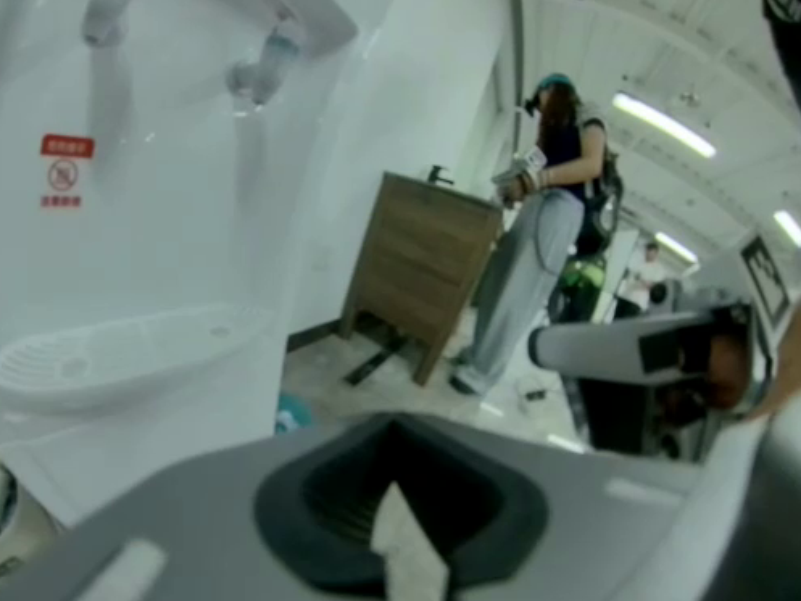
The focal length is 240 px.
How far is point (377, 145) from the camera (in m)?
0.779
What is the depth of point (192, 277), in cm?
17.1
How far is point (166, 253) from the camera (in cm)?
14.5
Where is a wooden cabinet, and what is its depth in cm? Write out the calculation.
Pixel: (421, 261)
Edge pixels: (358, 259), (467, 297)
Apparent size = sqrt((467 - 358)**2 + (297 - 259)**2) = 115 px
True size ~ 45.1 cm
Distance from the camera = focal length * true size / apparent size = 240 * 45.1 / 115 = 94.1 cm
